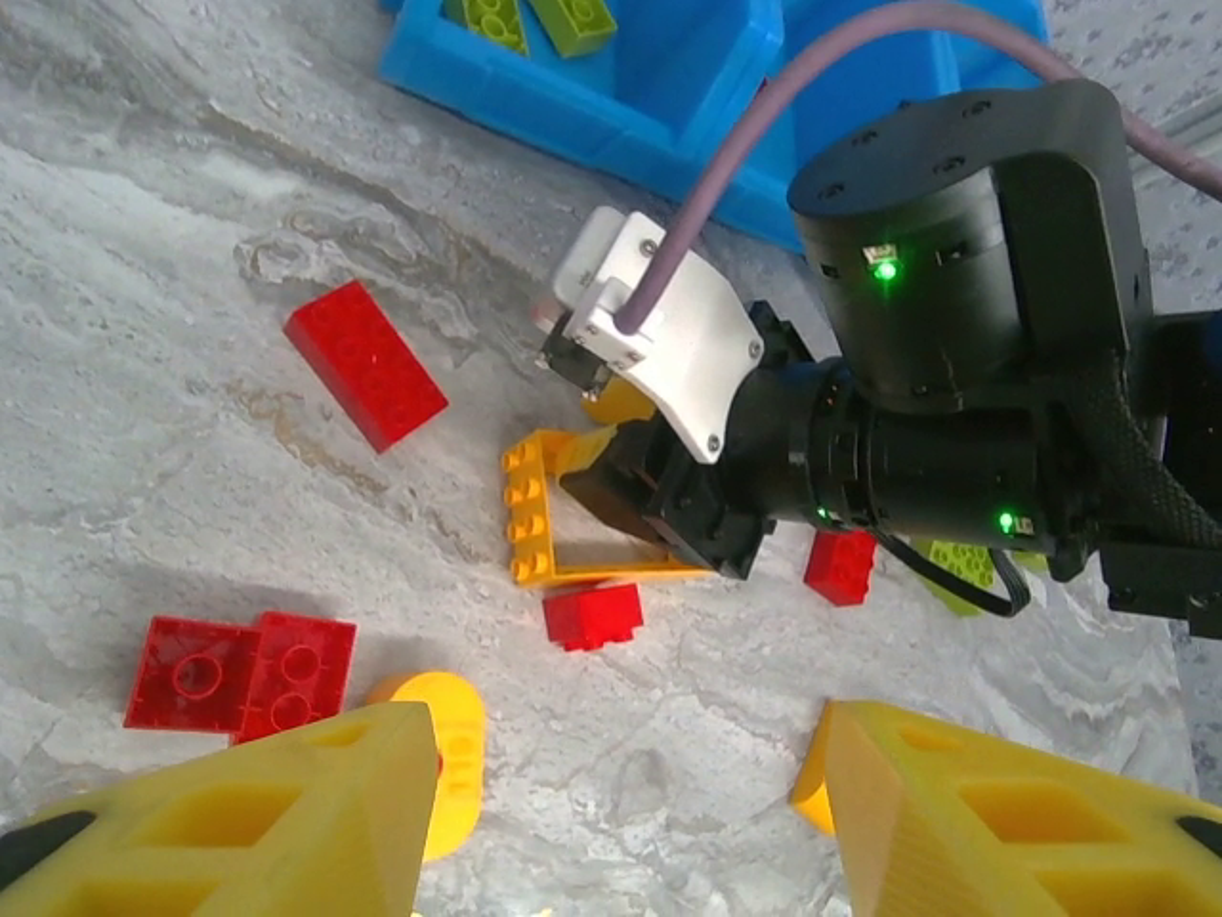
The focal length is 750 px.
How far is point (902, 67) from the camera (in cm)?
45.7
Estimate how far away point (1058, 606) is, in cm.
58.8
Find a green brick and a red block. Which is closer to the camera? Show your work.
Green brick: at (579, 27), depth ≈ 40.7 cm
Red block: at (340, 333), depth ≈ 29.4 cm
Comparison: 29.4 < 40.7
Answer: red block
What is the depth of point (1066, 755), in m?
0.547
